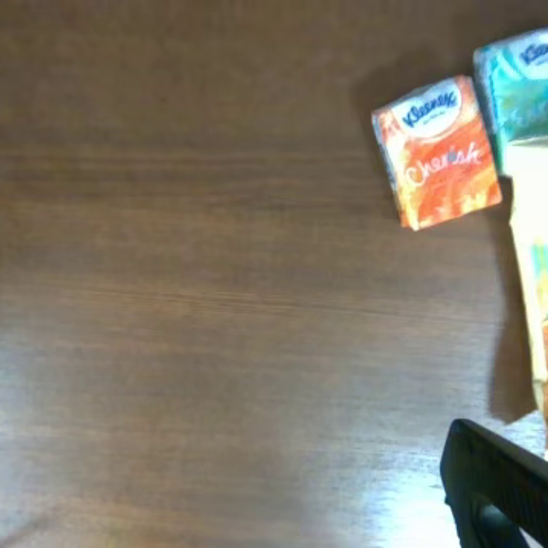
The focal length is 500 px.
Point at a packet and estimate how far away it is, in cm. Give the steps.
Pixel: (431, 134)
Edge pixels: (418, 89), (455, 216)
Span in the image = √((455 − 418)² + (216 − 89)²) = 132 px
Actual span ≈ 7.6 cm
Distance = focal length × actual span / span in the image = 500 × 7.6 / 132 = 28.8 cm
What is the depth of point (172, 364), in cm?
33.9
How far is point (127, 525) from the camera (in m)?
0.37
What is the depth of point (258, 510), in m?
0.36
